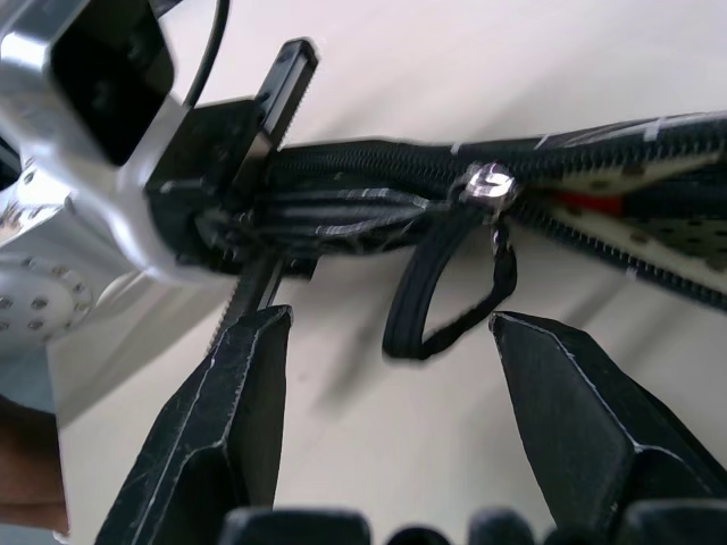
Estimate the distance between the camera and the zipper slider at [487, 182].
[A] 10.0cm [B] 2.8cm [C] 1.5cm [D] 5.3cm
A
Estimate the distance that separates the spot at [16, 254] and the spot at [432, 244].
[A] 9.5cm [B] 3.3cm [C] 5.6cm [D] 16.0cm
D
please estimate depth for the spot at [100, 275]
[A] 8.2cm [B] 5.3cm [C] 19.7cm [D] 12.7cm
C
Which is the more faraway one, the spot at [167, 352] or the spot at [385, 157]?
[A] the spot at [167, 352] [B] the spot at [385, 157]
A
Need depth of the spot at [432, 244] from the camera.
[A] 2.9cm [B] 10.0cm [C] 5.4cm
B
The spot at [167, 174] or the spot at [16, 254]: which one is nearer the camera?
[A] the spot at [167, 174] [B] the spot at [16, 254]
A
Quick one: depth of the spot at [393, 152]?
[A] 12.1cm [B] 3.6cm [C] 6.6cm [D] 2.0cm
A
